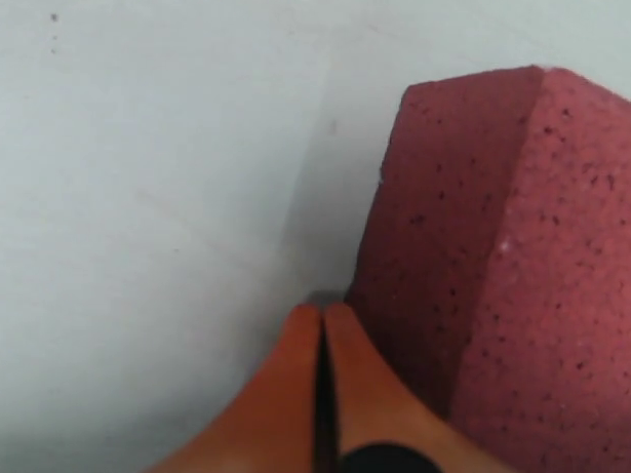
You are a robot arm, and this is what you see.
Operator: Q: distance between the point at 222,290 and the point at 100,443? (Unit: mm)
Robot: ~43 mm
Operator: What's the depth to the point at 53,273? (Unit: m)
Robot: About 0.109 m.
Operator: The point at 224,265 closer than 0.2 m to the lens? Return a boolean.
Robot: True
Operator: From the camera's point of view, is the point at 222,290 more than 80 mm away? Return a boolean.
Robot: True
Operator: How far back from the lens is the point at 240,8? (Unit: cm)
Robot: It's 11.5 cm away.
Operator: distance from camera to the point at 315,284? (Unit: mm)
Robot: The camera is 135 mm from the point at 315,284.
